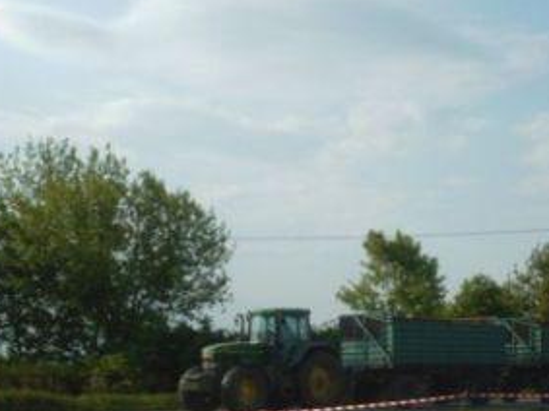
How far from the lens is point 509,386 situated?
3468 centimetres

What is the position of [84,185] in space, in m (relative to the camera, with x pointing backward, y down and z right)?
(-47.06, -0.78, -7.50)

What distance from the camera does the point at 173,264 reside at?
154ft

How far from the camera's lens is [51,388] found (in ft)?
125

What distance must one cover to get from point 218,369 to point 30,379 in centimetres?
1221

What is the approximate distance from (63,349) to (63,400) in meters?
11.4

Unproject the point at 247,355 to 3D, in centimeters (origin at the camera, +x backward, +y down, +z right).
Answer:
(-2845, 366, -66)

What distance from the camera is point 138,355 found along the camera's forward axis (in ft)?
135

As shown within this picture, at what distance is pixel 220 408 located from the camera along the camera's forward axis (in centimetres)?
2823

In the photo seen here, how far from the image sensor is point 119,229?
153 feet

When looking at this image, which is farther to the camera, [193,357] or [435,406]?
[193,357]

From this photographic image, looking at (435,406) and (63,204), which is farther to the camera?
(63,204)

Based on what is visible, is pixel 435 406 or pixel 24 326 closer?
pixel 435 406

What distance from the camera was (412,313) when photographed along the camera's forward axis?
4810 cm

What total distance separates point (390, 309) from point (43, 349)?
14.3 meters

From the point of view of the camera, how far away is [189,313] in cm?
4675

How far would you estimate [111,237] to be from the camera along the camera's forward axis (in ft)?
152

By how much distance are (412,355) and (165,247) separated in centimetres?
1793

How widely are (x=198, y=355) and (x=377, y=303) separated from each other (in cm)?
1073

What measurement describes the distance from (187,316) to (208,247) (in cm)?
325

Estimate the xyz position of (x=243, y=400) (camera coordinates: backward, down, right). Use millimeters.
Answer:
(-26911, 4498, -722)
